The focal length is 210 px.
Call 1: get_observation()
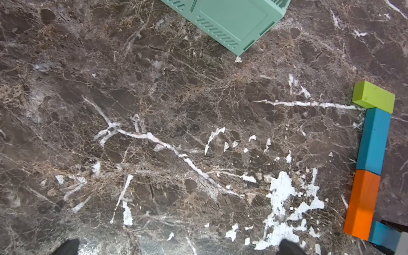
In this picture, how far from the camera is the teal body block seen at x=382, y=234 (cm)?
31.6
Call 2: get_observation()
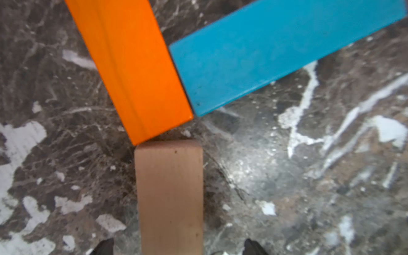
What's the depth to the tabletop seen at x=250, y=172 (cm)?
10.9
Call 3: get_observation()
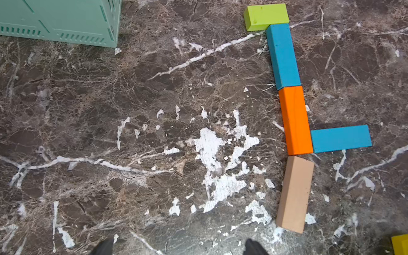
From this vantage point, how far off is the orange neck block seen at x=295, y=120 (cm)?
30.5
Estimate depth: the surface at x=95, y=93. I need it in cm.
26.3
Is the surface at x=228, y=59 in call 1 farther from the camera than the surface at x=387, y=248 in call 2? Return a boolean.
True
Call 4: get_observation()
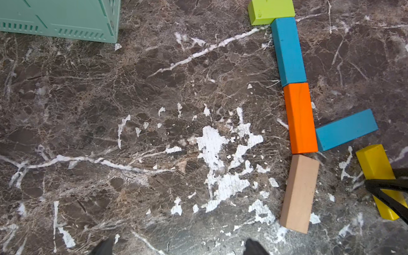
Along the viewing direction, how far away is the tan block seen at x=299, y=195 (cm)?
28.1
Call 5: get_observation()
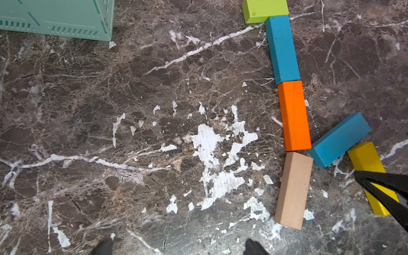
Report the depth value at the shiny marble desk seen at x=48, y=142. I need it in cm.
23.3
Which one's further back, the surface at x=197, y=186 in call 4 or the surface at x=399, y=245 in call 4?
surface at x=399, y=245 in call 4
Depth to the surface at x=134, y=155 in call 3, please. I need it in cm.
26.1
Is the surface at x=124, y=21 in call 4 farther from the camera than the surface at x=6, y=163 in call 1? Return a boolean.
True
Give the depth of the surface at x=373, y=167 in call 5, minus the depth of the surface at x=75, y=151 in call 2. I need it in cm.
21.6
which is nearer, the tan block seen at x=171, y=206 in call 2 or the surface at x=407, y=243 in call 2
tan block seen at x=171, y=206 in call 2
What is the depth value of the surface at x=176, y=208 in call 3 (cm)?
26.2
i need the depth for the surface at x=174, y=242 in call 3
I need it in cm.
25.4
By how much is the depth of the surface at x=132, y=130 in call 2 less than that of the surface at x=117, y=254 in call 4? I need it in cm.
15.2
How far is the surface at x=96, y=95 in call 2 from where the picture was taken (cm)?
9.0
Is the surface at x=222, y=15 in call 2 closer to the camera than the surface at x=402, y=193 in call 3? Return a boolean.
True
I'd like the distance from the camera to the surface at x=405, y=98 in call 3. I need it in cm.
37.0
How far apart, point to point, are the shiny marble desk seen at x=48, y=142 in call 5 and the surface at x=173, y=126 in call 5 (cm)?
15.5
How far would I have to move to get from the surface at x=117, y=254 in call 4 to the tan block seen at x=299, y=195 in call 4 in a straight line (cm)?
23.8
